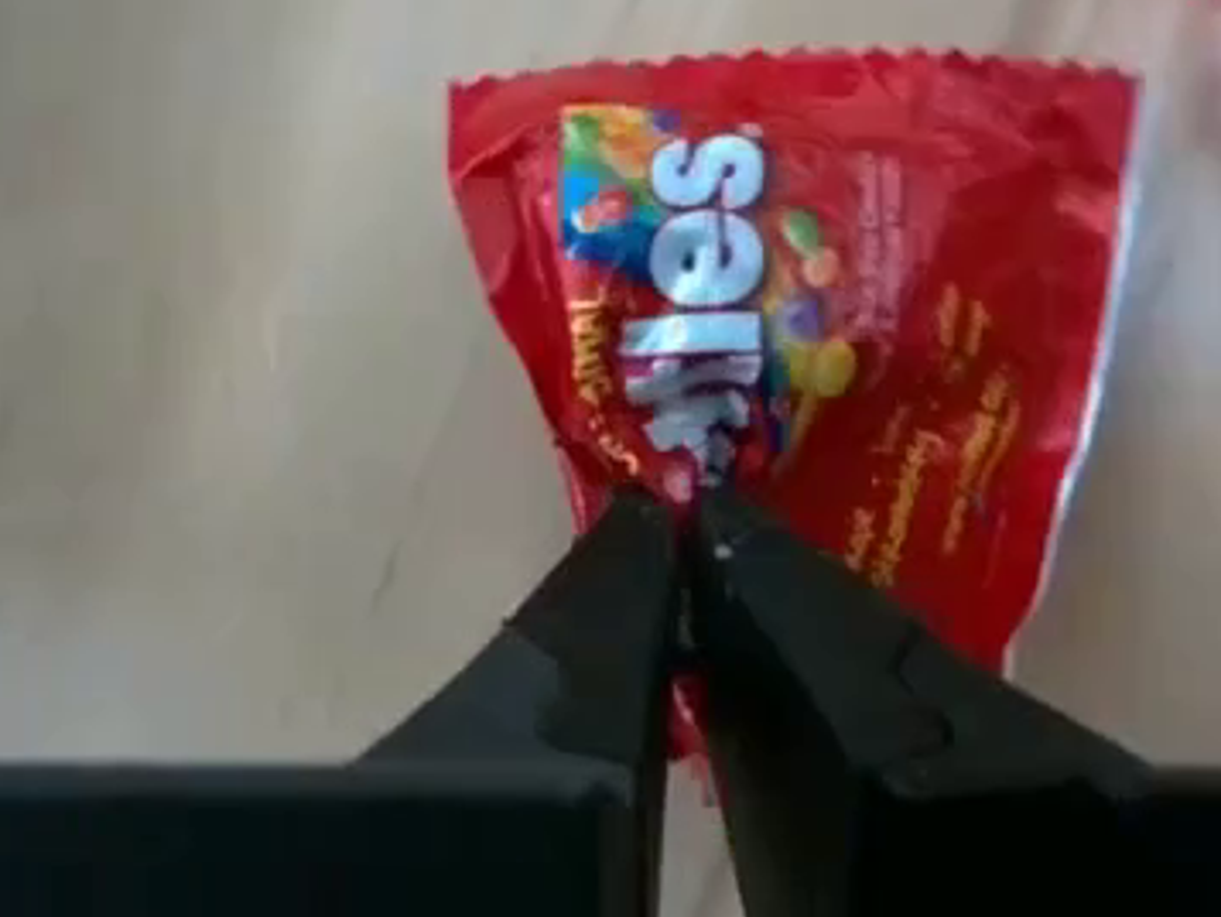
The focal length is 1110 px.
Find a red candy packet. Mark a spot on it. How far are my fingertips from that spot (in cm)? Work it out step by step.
Where the fingertips would meet: at (683, 532), depth ~ 11.0 cm
Red candy packet: at (795, 237), depth ~ 10.3 cm
Ahead = object depth - fingertip depth = 10.3 - 11.0 = -0.7 cm
Right of the fingertips ~ 1.0 cm
Down from the fingertips ~ -2.8 cm
Distance = sqrt(ahead**2 + right**2 + down**2) = sqrt((-0.7)**2 + 1.0**2 + (-2.8)**2) = 3.1 cm
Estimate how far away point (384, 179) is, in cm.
13.7
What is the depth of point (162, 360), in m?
0.143
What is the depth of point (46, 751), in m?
0.146
